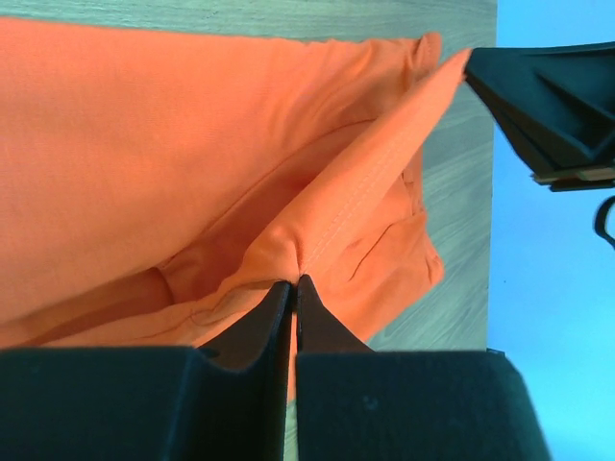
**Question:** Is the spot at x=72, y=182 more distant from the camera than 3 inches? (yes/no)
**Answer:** Yes

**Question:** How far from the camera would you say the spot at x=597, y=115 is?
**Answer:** 7.1 inches

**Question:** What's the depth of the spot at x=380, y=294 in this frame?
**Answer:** 10.8 inches

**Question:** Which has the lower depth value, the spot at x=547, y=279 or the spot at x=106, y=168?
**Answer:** The spot at x=106, y=168

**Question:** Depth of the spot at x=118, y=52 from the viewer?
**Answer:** 5.5 inches

